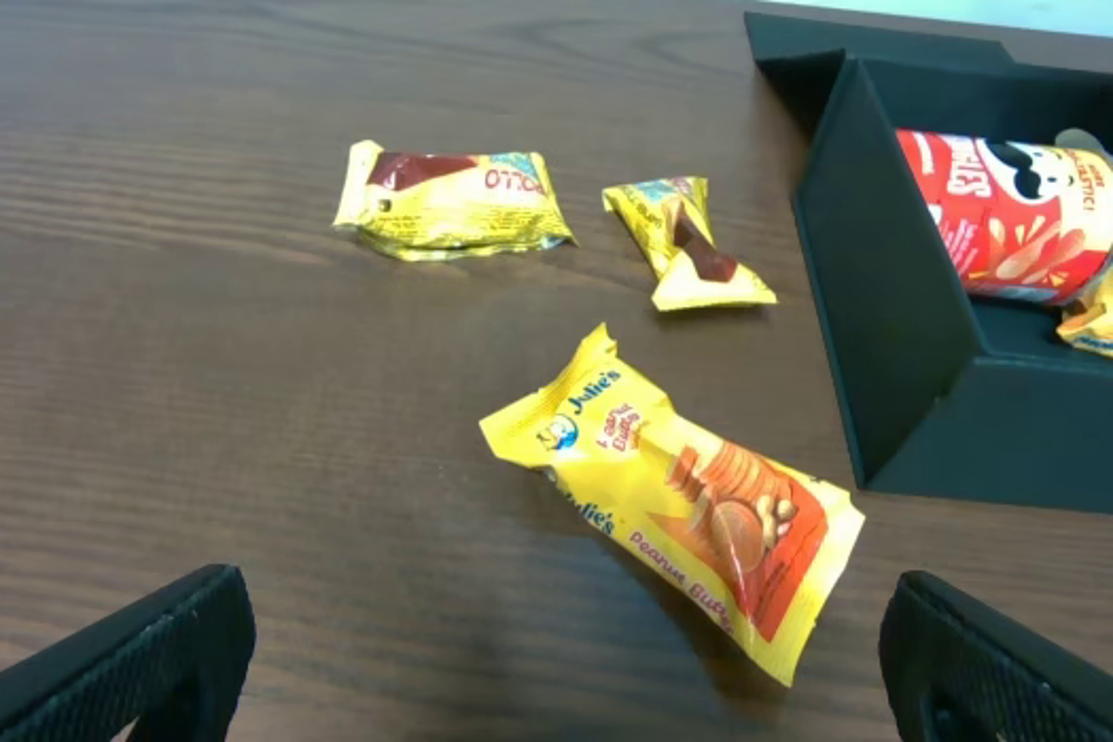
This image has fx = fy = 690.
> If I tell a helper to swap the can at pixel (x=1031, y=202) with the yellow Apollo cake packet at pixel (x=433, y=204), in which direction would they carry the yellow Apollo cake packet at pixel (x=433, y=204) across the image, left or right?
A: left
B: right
B
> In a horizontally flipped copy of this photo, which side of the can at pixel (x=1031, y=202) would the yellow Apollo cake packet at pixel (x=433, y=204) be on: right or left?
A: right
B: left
A
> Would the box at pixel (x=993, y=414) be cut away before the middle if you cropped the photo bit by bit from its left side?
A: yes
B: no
B
